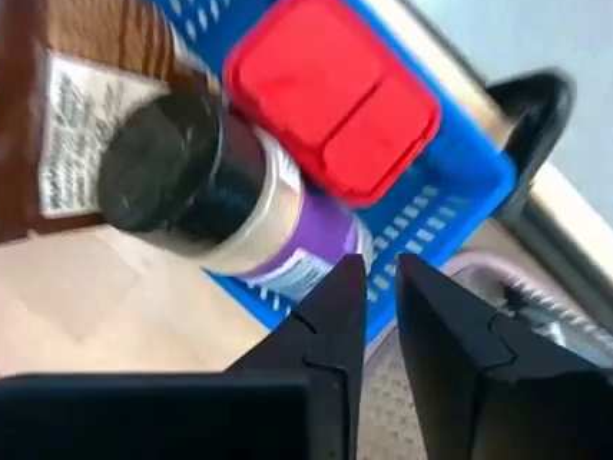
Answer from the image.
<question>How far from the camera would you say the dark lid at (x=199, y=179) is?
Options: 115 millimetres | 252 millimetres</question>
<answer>115 millimetres</answer>
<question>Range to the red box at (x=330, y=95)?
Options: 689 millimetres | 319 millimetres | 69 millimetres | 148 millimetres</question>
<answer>148 millimetres</answer>
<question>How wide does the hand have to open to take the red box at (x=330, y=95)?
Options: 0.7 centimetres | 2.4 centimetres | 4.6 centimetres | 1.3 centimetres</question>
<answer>4.6 centimetres</answer>
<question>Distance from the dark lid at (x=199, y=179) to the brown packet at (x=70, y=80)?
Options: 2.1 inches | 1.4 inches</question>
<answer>1.4 inches</answer>
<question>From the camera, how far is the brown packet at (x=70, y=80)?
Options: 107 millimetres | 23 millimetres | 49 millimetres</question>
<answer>107 millimetres</answer>
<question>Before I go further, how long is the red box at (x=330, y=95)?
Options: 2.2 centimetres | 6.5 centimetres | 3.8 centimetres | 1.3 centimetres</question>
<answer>6.5 centimetres</answer>
